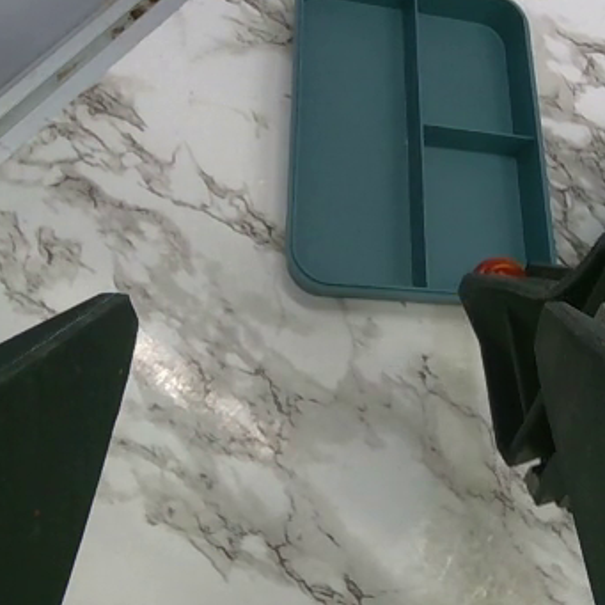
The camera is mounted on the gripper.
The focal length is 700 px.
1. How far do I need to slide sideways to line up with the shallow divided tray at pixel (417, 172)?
right 4.3 cm
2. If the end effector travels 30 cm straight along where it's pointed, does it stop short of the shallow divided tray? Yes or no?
no
